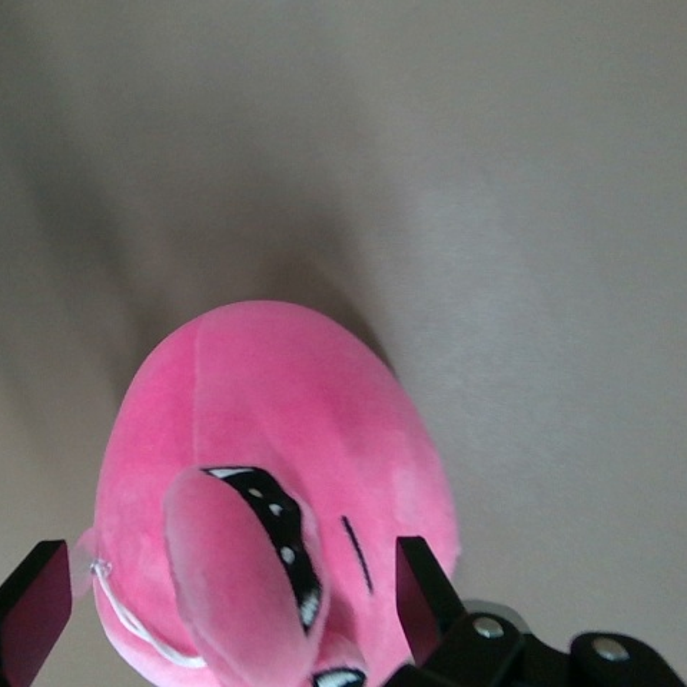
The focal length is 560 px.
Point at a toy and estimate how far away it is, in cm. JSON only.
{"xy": [271, 461], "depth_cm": 18.3}
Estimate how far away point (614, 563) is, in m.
0.296
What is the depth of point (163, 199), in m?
0.305
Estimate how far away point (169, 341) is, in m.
0.233
